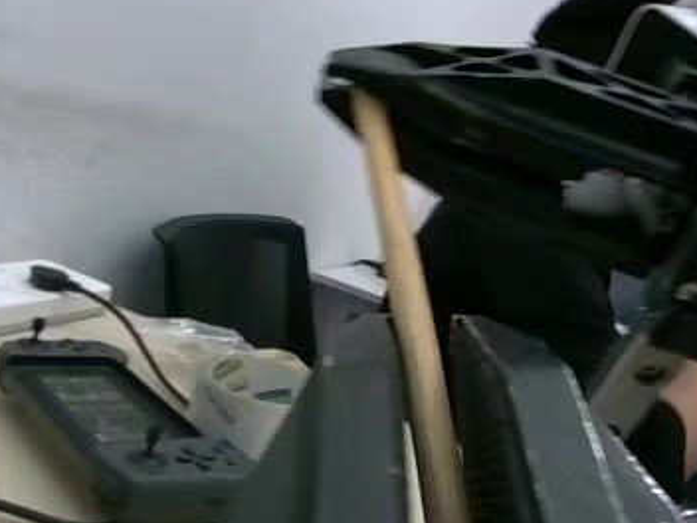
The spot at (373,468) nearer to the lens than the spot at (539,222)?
Yes
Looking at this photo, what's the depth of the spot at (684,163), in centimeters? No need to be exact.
14
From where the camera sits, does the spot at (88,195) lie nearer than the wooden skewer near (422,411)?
No
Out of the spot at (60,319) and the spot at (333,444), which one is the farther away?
spot at (60,319)
